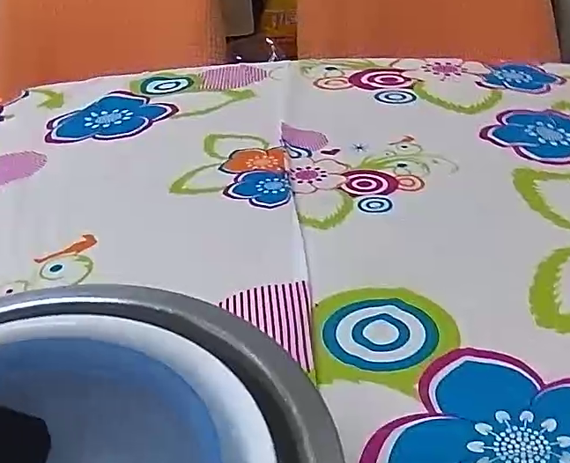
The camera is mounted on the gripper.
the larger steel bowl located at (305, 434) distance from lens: 117 millimetres
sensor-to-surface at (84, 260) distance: 277 millimetres
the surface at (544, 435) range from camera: 178 millimetres
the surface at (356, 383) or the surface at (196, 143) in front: the surface at (356, 383)
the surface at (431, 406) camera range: 191 millimetres
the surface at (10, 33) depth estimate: 894 millimetres
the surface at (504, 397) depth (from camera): 193 millimetres
